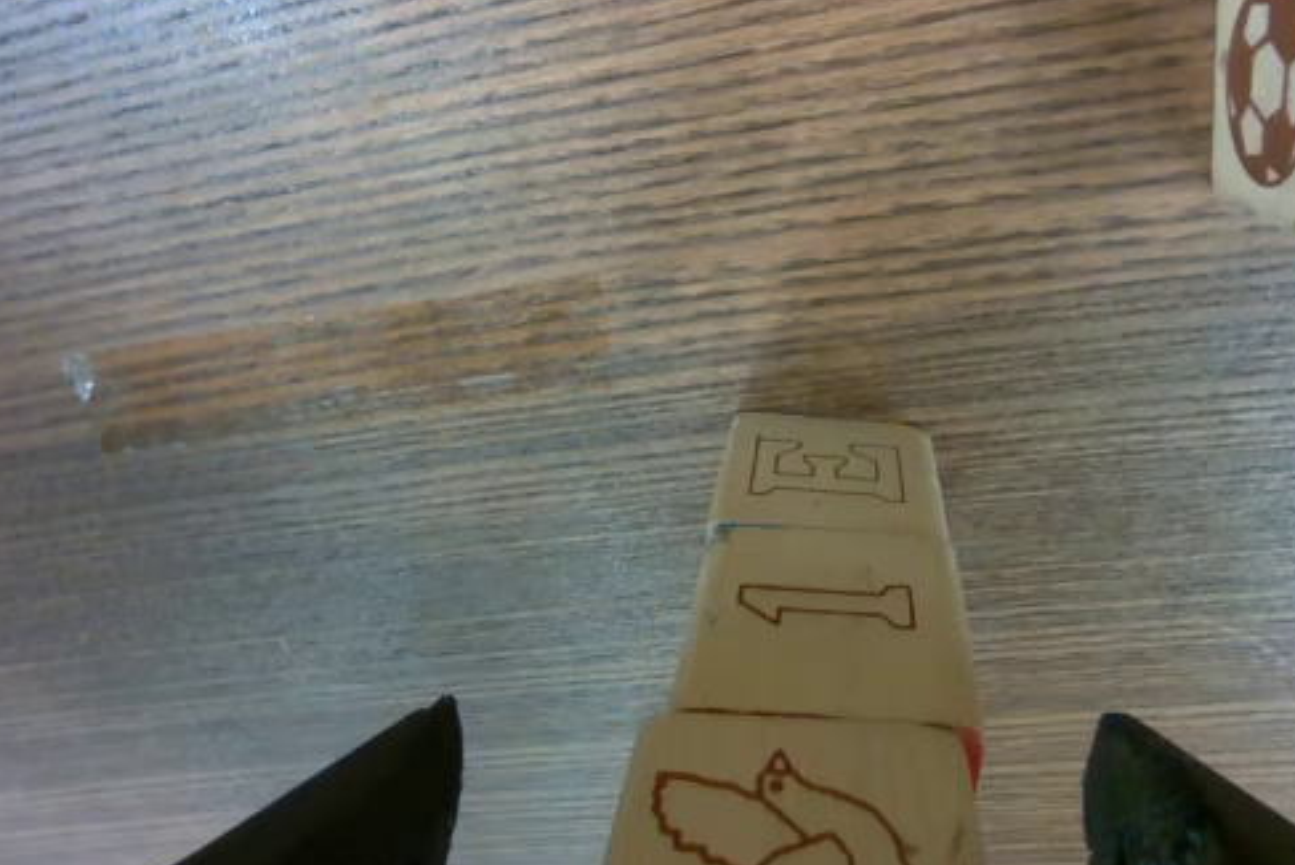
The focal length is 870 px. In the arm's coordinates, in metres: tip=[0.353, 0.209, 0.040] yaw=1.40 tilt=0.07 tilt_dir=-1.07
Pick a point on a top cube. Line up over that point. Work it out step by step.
Top cube: pixel (820, 475)
Where the gripper would land: (792, 508)
Offset right in the image ≈ 0.004 m
Offset up in the image ≈ 0.017 m
Image right, in the arm's axes = (cos(yaw), sin(yaw)) = (cos(1.40), sin(1.40)) = (0.170, 0.985)
Image up, in the arm's axes = (-sin(yaw), cos(yaw)) = (-0.985, 0.170)
Move = offset right * image right + offset up * image up = 0.004 * (0.170, 0.985) + 0.017 * (-0.985, 0.170) = (-0.016, 0.007) m
New position = tip + move = (0.353, 0.209) + (-0.016, 0.007) = (0.337, 0.216) m
Distance to move = sqrt((-0.016)^2 + 0.007^2) = 0.017 m
Already lined up (within 0.02 m)? 0.017 < 0.02, so yes
